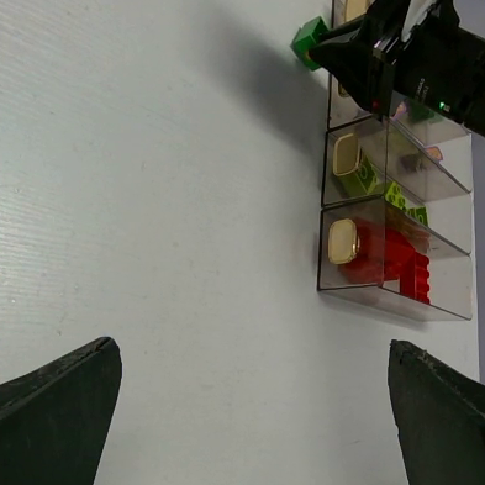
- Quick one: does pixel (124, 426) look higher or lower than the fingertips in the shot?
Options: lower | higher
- lower
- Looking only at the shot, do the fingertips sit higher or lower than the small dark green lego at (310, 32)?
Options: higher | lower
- lower
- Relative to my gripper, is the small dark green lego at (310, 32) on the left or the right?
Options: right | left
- right
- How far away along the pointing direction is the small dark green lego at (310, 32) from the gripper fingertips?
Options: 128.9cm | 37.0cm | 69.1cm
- 37.0cm
